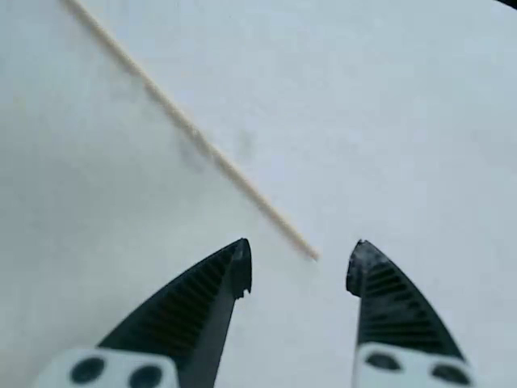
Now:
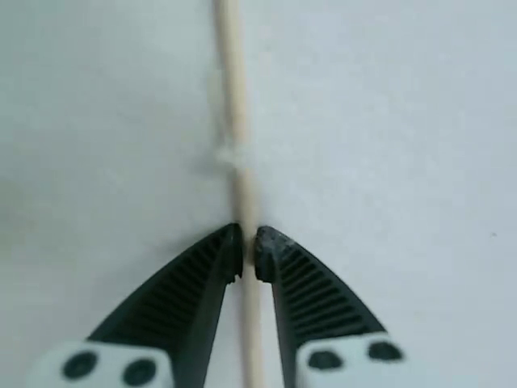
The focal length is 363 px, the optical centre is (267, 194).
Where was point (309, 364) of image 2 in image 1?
on the gripper
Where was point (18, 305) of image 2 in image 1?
out of view
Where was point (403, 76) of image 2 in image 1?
[304, 232]
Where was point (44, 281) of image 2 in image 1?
out of view
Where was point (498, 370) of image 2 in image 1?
out of view
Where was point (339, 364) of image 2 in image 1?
on the gripper
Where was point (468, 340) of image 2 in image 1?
out of view
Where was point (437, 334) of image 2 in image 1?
out of view
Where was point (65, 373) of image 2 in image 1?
on the gripper
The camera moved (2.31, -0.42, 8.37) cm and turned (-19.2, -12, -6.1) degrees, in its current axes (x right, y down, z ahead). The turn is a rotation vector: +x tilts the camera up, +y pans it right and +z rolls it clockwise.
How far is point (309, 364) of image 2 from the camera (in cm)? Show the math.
Match in image 1: it moves with the camera, so can't triangulate
Depth ≈ 7.6 cm
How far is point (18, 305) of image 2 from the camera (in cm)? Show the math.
Match in image 1: out of view, so can't triangulate
Depth ≈ 12.6 cm
